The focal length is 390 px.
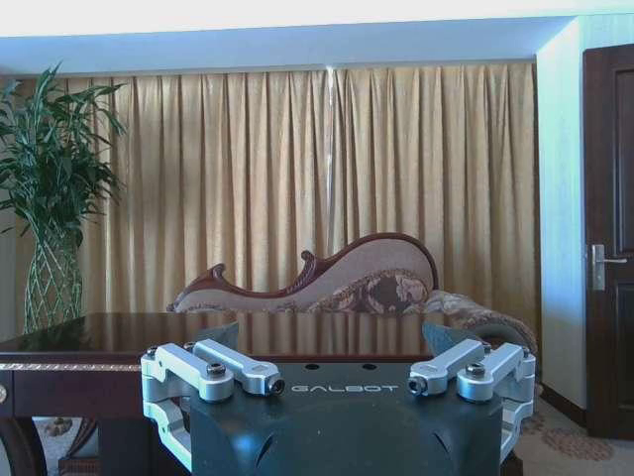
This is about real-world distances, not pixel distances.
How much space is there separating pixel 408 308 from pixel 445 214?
1263mm

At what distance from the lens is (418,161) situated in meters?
3.00

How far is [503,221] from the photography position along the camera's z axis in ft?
9.73

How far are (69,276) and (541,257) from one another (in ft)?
10.01

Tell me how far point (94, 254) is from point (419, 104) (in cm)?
281.6

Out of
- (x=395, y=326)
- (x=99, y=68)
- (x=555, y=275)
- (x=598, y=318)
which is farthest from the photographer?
(x=99, y=68)

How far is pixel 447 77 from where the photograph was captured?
298.4 cm

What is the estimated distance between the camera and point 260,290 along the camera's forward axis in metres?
2.97

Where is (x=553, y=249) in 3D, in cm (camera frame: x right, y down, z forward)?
(149.5, 5.4, 238.5)

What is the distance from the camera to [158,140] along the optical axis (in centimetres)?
305.2

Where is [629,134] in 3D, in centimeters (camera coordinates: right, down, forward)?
(161.7, -54.2, 195.7)

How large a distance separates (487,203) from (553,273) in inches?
29.54

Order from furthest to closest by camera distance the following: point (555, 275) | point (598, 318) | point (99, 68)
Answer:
point (99, 68) > point (555, 275) > point (598, 318)

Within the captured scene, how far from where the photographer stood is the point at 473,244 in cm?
297.5

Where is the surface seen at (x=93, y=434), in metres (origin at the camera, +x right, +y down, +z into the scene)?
(-0.933, 0.829, 1.638)

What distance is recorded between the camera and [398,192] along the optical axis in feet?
9.90

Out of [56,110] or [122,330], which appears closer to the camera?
[122,330]

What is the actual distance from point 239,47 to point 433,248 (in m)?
1.96

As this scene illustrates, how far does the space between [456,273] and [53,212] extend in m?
2.79

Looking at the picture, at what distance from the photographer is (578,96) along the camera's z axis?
83.20 inches

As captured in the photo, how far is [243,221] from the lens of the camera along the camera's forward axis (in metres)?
3.02

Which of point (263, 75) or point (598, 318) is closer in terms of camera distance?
point (598, 318)

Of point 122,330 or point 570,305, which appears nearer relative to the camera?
point 122,330
